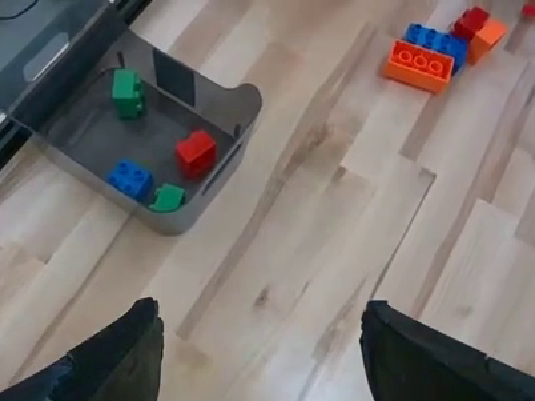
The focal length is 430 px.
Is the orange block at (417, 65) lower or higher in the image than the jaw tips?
The orange block at (417, 65) is higher in the image.
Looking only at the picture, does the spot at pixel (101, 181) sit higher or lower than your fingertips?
In the picture, the spot at pixel (101, 181) appears higher than the fingertips.
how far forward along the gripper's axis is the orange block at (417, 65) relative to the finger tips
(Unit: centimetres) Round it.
About 38 cm.
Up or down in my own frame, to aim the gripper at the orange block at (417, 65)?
It's up.
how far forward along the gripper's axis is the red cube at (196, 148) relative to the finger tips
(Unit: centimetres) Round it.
About 30 cm.
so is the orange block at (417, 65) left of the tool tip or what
nope
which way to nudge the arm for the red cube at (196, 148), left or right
I'd say left.
